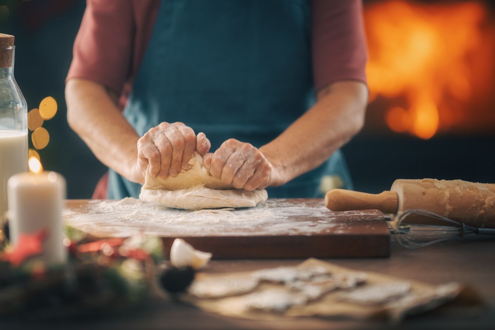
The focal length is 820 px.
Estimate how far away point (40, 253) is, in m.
0.944
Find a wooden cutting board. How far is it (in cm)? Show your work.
Location: (239, 228)
Opposite edges: (64, 215), (388, 235)
Size in the image = sqrt((388 - 64)^2 + (235 - 215)^2) = 325 px
Physical size: about 47.1 cm
Distance from the camera = focal length * physical size / size in the image = 820 * 47.1 / 325 = 118.8 cm
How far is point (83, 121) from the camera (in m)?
1.547
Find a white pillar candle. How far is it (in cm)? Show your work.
Location: (38, 211)
Opposite edges: (30, 160), (53, 263)
Size in the image = sqrt((53 - 30)^2 + (263 - 160)^2) = 106 px
Physical size: about 12.3 cm
Distance from the camera = focal length * physical size / size in the image = 820 * 12.3 / 106 = 95.2 cm
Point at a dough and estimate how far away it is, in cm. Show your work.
Location: (197, 190)
Opposite edges: (143, 185), (267, 196)
Size in the image = sqrt((267 - 143)^2 + (196 - 185)^2) = 124 px
Physical size: about 20.7 cm
Distance from the camera = focal length * physical size / size in the image = 820 * 20.7 / 124 = 136.9 cm
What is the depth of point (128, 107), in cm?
168.5
